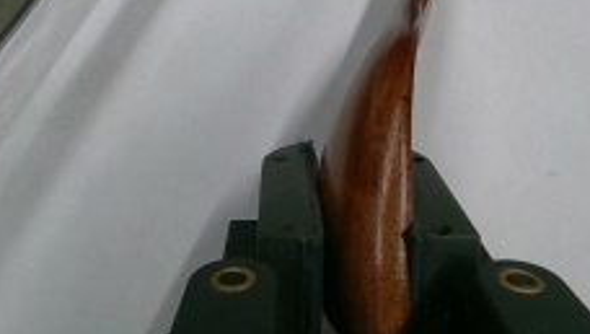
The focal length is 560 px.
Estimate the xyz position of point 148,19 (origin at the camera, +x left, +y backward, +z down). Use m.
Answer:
(0.036, -0.136, -0.036)

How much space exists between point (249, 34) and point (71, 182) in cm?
5.3

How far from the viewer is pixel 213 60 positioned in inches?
5.18

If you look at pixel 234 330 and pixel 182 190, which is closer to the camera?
pixel 234 330

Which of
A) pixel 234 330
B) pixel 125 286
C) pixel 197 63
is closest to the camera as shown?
pixel 234 330

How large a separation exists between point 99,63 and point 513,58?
0.098 meters

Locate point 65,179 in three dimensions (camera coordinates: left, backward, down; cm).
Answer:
(4.9, -11.9, 0.3)

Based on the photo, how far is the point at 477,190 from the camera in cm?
12.0

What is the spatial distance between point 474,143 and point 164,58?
0.074 m

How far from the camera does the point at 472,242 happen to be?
0.248ft

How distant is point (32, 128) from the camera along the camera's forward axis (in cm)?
12.4

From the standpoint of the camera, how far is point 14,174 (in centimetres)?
11.9

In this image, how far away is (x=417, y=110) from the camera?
127 mm

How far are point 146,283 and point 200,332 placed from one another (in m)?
0.053

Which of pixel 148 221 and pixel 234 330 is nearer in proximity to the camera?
pixel 234 330

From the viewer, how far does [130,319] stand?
10.8 cm

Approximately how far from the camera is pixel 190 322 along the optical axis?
6.3 centimetres

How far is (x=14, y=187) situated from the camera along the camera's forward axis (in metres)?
0.118

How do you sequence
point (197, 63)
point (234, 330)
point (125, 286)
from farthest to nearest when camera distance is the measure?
point (197, 63) → point (125, 286) → point (234, 330)

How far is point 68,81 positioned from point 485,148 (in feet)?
0.313

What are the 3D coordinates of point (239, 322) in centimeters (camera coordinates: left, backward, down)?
(0.6, -6.3, 1.7)

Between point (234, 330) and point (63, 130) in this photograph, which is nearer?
point (234, 330)

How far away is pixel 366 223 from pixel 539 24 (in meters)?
0.089
